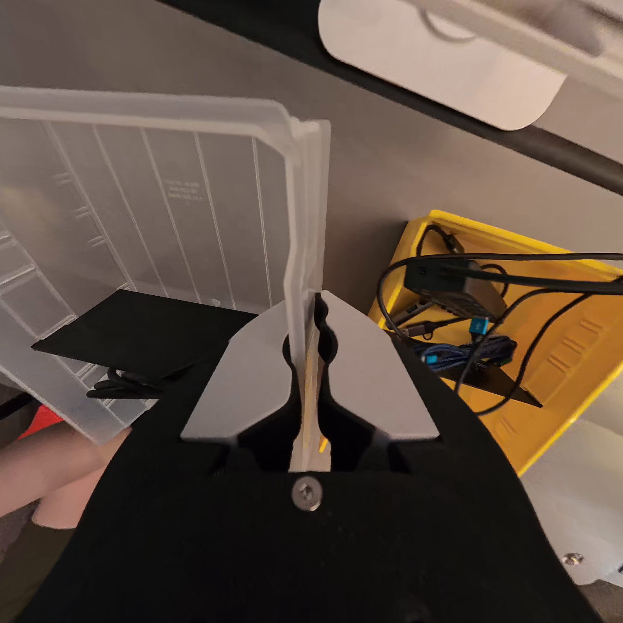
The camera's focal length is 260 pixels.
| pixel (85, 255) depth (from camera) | 7.6 inches |
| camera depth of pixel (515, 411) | 12.0 inches |
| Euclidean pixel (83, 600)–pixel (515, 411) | 15.2 inches |
